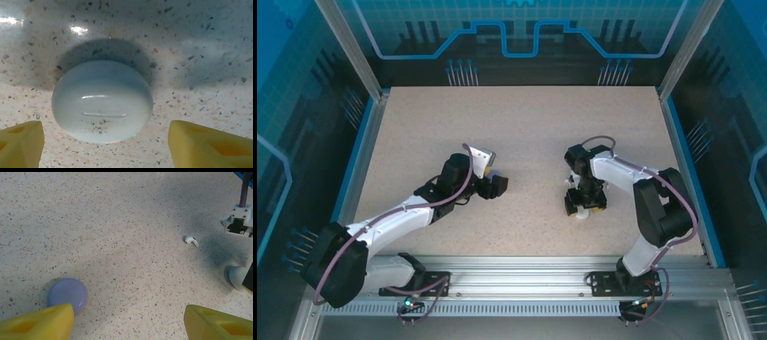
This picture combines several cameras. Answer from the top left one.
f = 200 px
Input: Is moving up or moving down in the wrist cam view what aims the gripper at the pale case at (102,101)?
Options: down | up
Output: up
